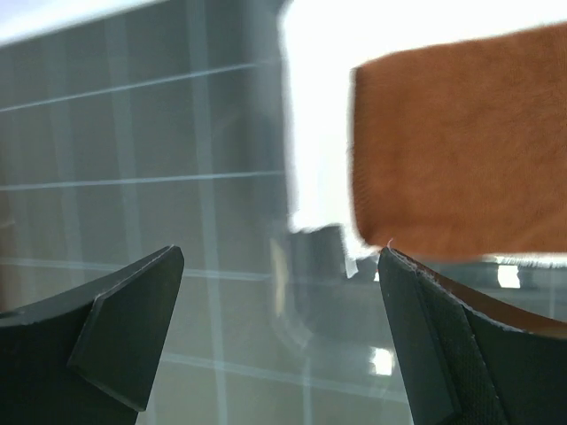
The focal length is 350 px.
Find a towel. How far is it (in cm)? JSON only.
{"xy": [459, 150], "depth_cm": 24.4}
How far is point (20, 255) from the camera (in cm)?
51.9
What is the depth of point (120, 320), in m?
0.094
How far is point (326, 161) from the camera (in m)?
0.271
